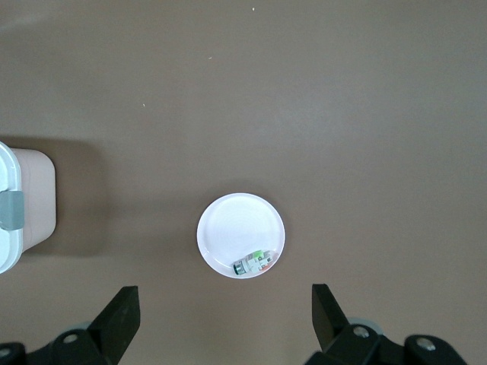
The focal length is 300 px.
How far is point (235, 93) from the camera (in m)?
0.602
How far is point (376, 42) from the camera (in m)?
0.586
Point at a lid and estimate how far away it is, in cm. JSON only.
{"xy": [11, 194], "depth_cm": 47.2}
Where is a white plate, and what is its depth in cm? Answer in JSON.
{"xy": [239, 224], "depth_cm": 63.0}
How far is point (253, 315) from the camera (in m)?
0.650
